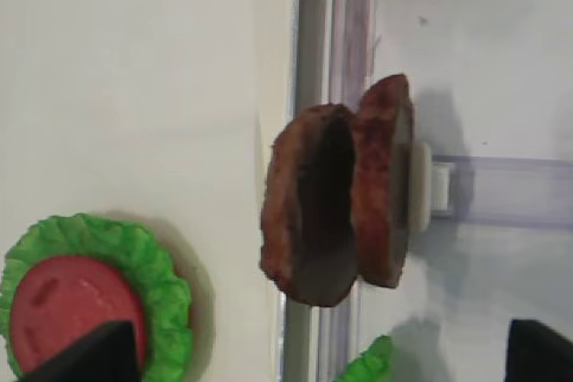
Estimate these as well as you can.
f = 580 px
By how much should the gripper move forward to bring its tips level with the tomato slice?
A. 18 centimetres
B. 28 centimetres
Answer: A.
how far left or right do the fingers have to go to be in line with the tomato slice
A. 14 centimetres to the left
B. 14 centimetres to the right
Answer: A.
